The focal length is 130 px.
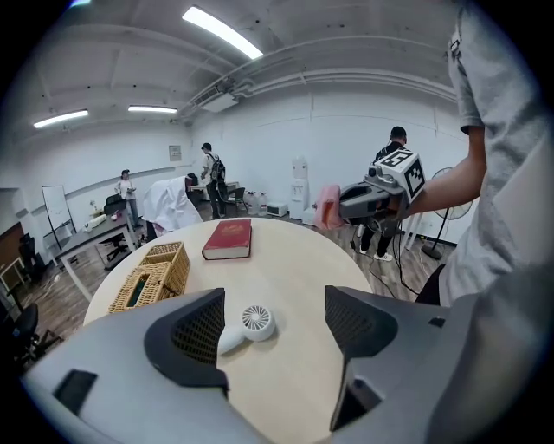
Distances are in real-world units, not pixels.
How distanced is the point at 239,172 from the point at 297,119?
1.993 meters

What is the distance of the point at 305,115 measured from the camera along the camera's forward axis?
85.80 inches

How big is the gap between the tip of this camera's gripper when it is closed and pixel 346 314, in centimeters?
5.8

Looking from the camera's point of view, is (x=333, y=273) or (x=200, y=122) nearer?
(x=333, y=273)

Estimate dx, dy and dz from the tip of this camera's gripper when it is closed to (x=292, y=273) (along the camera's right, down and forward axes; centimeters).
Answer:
(4.2, 10.0, 28.7)

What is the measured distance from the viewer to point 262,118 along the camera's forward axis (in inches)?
101.84

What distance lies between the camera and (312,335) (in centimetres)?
22.1

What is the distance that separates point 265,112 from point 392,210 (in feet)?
11.523

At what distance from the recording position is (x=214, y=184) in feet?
8.710

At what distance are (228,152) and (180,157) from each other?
2152 millimetres

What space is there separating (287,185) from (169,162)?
4.173 metres

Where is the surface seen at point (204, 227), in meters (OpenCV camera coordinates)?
(-0.426, 0.015, 0.726)

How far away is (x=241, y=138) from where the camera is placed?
301.0cm

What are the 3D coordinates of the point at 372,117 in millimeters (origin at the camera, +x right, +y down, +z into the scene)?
(1740, -1942, 1643)

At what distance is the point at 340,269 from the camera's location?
40.1 centimetres

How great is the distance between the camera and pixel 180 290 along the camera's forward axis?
11.53 inches

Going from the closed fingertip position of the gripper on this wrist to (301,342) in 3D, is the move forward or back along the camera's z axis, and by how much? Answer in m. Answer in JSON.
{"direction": "forward", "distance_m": 0.099}

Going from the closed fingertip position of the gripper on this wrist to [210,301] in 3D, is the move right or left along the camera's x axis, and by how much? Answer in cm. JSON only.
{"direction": "left", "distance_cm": 4.5}

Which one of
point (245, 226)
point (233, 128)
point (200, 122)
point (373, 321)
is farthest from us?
point (200, 122)

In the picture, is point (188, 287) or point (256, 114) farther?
point (256, 114)

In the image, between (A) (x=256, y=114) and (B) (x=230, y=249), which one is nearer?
(B) (x=230, y=249)

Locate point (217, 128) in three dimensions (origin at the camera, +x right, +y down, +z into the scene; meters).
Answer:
(-1.766, -2.914, 3.250)

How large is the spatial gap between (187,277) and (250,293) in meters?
0.226

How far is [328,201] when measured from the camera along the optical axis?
197 mm

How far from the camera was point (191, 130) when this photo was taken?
3795 mm

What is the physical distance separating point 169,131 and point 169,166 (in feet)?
4.059

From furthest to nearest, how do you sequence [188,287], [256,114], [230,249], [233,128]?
[233,128], [256,114], [230,249], [188,287]
